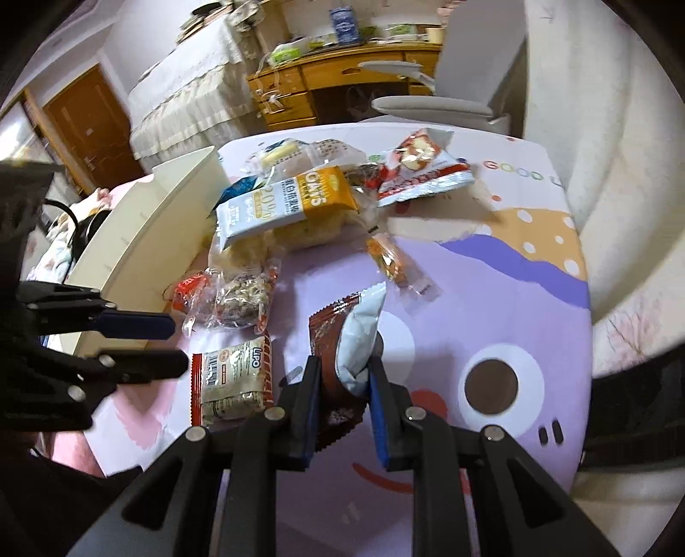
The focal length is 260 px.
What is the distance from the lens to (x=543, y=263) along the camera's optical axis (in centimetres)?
18.1

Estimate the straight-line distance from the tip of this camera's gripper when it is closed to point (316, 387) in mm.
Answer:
35

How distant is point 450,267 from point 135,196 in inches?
20.52

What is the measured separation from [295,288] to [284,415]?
0.159 m

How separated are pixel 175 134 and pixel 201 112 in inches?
14.80

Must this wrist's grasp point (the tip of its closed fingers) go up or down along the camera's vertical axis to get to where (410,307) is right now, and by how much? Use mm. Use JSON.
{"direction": "up", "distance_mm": 27}

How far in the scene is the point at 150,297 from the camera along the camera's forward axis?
233 mm

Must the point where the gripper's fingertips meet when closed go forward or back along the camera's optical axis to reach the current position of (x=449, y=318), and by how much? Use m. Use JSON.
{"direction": "forward", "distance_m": 0.052}

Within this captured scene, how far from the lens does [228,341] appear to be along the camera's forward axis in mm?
216

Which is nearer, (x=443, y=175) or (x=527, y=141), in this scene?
(x=443, y=175)

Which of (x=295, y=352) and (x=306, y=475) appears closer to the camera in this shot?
(x=306, y=475)

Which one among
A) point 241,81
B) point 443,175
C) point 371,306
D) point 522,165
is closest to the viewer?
point 371,306

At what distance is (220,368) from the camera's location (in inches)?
7.34

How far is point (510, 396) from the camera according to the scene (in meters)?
0.141

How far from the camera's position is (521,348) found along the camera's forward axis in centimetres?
15.4

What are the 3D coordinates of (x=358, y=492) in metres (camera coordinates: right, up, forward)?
(0.009, -0.127, 0.133)

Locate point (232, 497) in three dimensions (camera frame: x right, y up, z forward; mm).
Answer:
(-25, -46, 43)

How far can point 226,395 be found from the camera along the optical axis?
169 millimetres

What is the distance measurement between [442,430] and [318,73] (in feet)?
4.396

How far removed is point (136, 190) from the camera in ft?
1.132

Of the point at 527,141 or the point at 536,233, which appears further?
the point at 527,141

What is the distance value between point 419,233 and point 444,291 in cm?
6.5

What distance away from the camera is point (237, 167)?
404 mm

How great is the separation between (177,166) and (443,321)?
16.91 inches

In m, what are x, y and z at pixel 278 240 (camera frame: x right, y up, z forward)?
(-0.061, 0.051, 0.234)

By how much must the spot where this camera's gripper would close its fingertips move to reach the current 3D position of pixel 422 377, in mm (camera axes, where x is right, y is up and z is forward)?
(52, -19, 36)

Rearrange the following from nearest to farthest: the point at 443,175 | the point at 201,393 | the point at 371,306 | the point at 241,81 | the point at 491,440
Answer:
the point at 491,440
the point at 371,306
the point at 201,393
the point at 443,175
the point at 241,81
